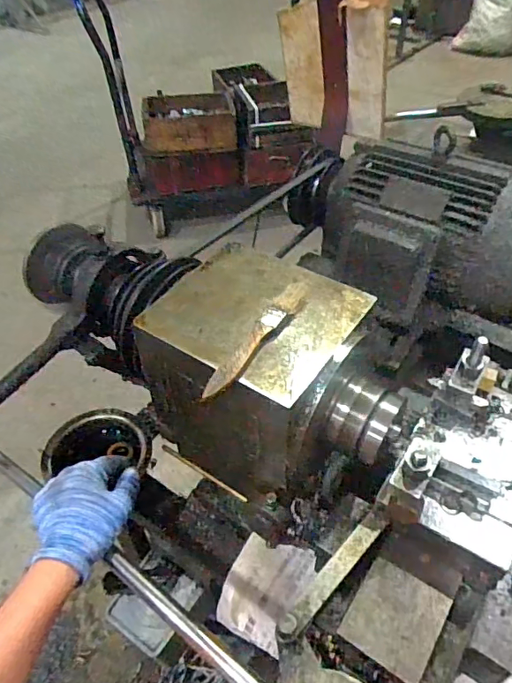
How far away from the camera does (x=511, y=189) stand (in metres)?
0.620

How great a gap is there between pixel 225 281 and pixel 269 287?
0.044 metres

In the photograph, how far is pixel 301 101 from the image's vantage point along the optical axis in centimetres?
95.0

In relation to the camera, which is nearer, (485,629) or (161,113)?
(485,629)

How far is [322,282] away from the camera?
0.491 m

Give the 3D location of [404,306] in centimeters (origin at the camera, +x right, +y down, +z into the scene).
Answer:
(19.0, -4.5, 64.8)

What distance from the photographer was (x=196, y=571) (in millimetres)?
639

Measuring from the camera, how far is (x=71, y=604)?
1.241 metres

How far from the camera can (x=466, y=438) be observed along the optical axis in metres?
0.481

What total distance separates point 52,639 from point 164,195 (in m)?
1.792

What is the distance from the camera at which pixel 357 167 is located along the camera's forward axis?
0.703 meters

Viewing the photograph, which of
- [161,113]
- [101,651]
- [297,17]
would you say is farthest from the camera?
[161,113]

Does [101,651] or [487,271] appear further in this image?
[101,651]

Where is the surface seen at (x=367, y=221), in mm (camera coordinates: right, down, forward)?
(141, -152, 638)

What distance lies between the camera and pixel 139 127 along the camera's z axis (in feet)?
7.675

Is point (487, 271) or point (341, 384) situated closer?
point (341, 384)

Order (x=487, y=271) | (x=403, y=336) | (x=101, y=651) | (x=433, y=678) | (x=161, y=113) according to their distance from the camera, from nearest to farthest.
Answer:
(x=433, y=678), (x=487, y=271), (x=403, y=336), (x=101, y=651), (x=161, y=113)

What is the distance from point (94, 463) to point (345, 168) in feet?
1.712

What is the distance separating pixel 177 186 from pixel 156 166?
126 mm

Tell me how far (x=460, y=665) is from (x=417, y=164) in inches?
22.27

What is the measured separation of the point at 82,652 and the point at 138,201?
1.788 metres

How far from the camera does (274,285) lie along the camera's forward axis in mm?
505

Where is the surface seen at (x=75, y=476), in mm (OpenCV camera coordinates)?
(-167, 126, 470)
